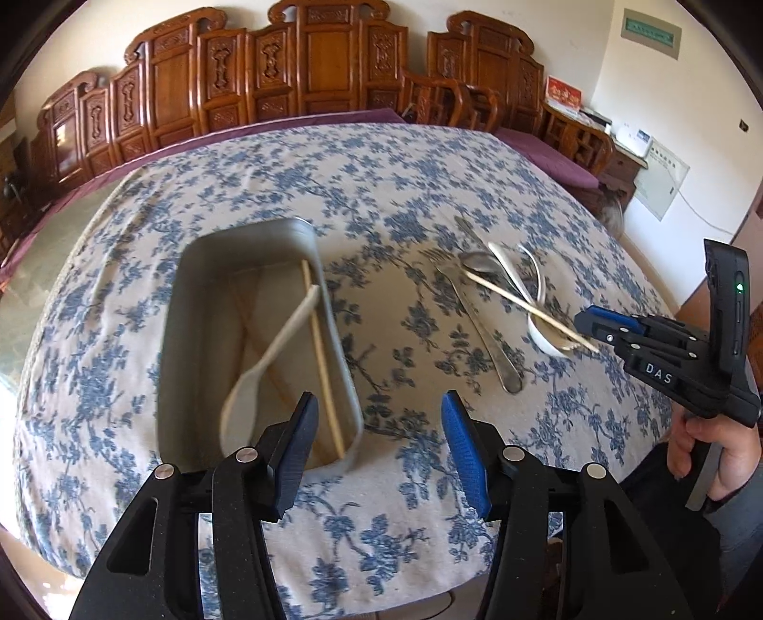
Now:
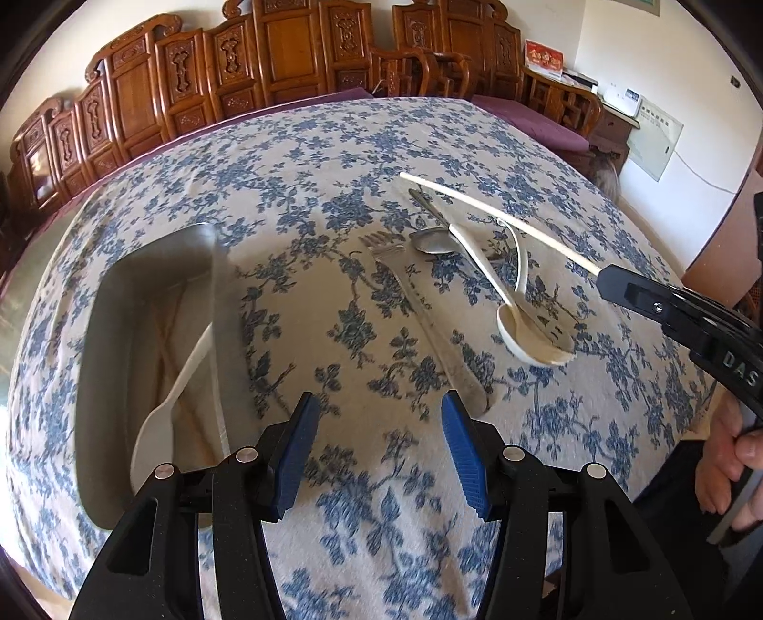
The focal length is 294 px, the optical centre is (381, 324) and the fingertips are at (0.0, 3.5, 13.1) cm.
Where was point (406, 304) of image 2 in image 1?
[460, 307]
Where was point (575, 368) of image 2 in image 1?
[582, 367]
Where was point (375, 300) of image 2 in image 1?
[436, 301]
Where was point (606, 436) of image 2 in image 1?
[605, 420]
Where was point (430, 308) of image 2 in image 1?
[478, 312]
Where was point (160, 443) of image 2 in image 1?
[247, 407]
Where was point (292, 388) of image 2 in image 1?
[374, 363]
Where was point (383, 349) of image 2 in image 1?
[444, 339]
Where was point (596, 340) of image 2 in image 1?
[597, 348]
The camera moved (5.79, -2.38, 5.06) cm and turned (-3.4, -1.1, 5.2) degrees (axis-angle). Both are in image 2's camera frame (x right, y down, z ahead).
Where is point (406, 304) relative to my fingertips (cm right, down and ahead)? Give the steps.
In image 1: (460, 307)
Lens distortion: small
Without the rotation = (460, 307) rotated by (3.4, 1.1, -5.2) degrees = (464, 282)
Disparity in x = 464 - 406 = 58 px
Pixels from centre = 464 - 381 = 83 px
Depth = (focal length × move right - pixels from centre × move ahead) / disparity = (294 × 5.79 - 83 × 5.06) / 58 = (1702.26 - 419.98) / 58 = 1282.28 / 58 = 22.1 cm
Right of the camera = (x - centre x) × depth / focal length = (406 - 381) × 22.1 / 294 = 1.9 cm
Down from the camera = (y - centre y) × depth / focal length = (304 - 324) × 22.1 / 294 = -1.5 cm
From the fingertips = (right, down, depth) - fingertips = (1.9, -1.5, 22.1) - (0.0, 3.5, 13.1) = (1.9, -5.0, 9.0) cm
Between the fingers? no
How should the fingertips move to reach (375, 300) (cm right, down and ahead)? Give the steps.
In image 1: (436, 301)
Lens distortion: small
Without the rotation = (436, 301) rotated by (3.4, 1.1, -5.2) degrees = (439, 278)
Disparity in x = 439 - 375 = 64 px
Pixels from centre = 439 - 381 = 58 px
Depth = (focal length × move right - pixels from centre × move ahead) / disparity = (294 × 5.79 - 58 × 5.06) / 64 = (1702.26 - 293.48) / 64 = 1408.78 / 64 = 22.0 cm
Right of the camera = (x - centre x) × depth / focal length = (375 - 381) × 22.0 / 294 = -0.4 cm
Down from the camera = (y - centre y) × depth / focal length = (300 - 324) × 22.0 / 294 = -1.8 cm
From the fingertips = (right, down, depth) - fingertips = (-0.4, -1.8, 22.0) - (0.0, 3.5, 13.1) = (-0.4, -5.3, 8.9) cm
Between the fingers? no
